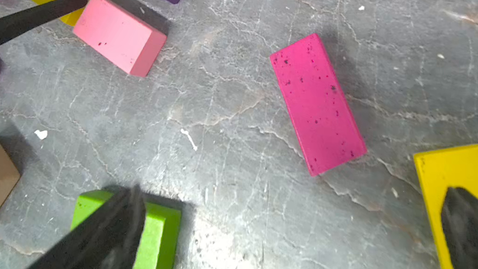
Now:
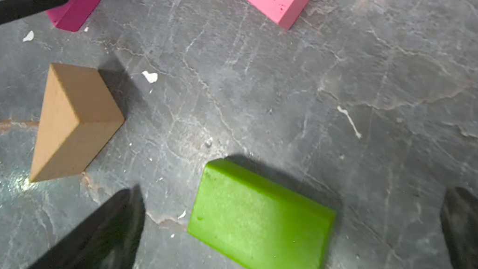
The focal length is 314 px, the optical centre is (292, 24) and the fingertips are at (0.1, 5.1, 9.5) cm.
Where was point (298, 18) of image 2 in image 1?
[152, 66]
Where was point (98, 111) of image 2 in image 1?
out of view
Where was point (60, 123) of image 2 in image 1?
out of view
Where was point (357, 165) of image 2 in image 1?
[195, 171]
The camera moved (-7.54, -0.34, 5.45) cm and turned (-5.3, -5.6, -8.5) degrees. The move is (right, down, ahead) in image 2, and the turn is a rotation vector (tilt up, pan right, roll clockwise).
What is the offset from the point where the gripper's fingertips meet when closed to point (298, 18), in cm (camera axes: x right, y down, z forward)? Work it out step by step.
Same point in image 1: (152, 66)
Lens distortion: small
With the camera's turn undone = (152, 66) rotated by (5.3, 5.6, 8.5) degrees = (186, 18)
Parallax in x = 186 - 298 = -112 px
Pixels from centre = 186 - 292 = -106 px
Depth = (focal length * move right - pixels from centre * move ahead) / parallax = (314 * (-7.54) - (-106) * 5.45) / (-112) = (-2367.56 - (-577.7)) / (-112) = -1789.86 / (-112) = 16.0 cm
Right of the camera = (x - centre x) * depth / focal length = (298 - 292) * 16.0 / 314 = 0.3 cm
Down from the camera = (y - centre y) * depth / focal length = (18 - 24) * 16.0 / 314 = -0.3 cm
From the fingertips = (right, down, depth) - fingertips = (0.3, -0.3, 16.0) - (0.1, 5.1, 9.5) = (0.2, -5.4, 6.5) cm
Would the fingertips close on that exact spot? no
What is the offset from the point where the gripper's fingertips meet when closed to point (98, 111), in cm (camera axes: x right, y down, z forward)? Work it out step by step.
Same point in image 1: out of view, so can't triangulate
Depth by eye ~ 16.9 cm
Right of the camera ~ -10.4 cm
Down from the camera ~ 4.3 cm
From the fingertips = (right, down, depth) - fingertips = (-10.4, 4.3, 16.9) - (0.1, 5.1, 9.5) = (-10.5, -0.8, 7.4) cm
Would the fingertips close on that exact spot? no
